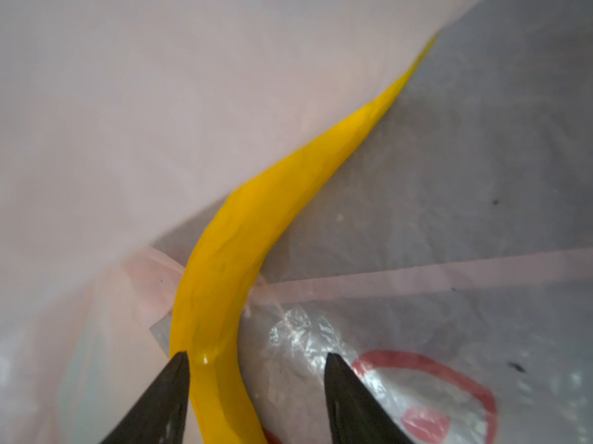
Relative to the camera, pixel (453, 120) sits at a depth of 9.7 centimeters.
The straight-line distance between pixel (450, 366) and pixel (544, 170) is 7.0 centimeters.
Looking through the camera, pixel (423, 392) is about 10.6 centimeters away.
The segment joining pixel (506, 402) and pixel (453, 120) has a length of 9.4 centimeters.
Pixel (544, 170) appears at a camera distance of 9.3 centimeters.
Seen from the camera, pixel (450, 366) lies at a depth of 10.3 centimeters.
